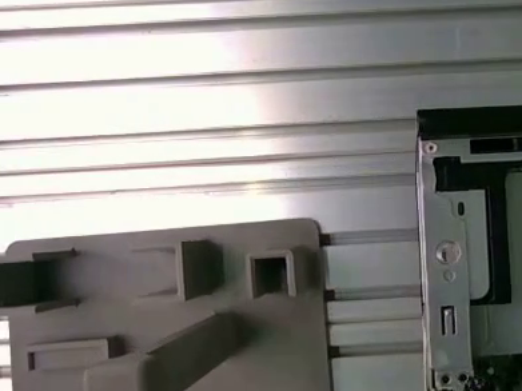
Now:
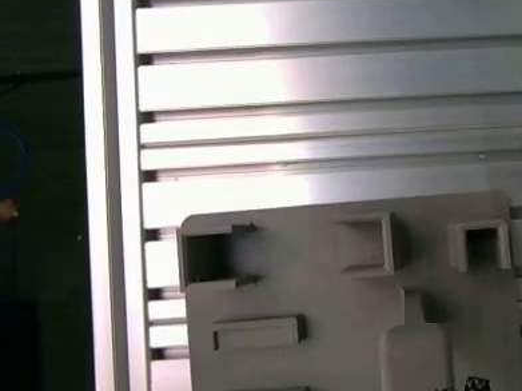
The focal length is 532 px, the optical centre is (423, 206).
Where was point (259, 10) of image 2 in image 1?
[89, 45]
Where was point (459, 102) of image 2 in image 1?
[276, 133]
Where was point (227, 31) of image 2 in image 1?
[58, 65]
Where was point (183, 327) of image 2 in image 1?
[8, 348]
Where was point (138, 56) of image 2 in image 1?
out of view
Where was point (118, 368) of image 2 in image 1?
out of view
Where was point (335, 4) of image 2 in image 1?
[160, 40]
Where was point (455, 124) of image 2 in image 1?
[272, 155]
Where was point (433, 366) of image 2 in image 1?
out of view
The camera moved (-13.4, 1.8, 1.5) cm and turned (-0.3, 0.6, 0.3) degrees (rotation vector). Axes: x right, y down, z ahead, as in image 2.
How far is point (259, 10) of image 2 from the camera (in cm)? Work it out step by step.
In image 1: (89, 45)
Lens distortion: too large to triangulate
Depth by eye ~ 35.9 cm
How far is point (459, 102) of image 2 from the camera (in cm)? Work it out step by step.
In image 1: (276, 133)
Lens distortion: small
Without the rotation = (276, 133) rotated by (0.3, -0.6, -0.3) degrees = (269, 131)
Parallax in x = 269 - 459 = -190 px
Pixels from centre = 269 - 423 = -154 px
Depth = (focal length * move right - pixels from centre * move ahead) / parallax = (532 * (-13.4) - (-154) * 1.5) / (-190) = (-7128.8 - (-231)) / (-190) = -6897.8 / (-190) = 36.3 cm
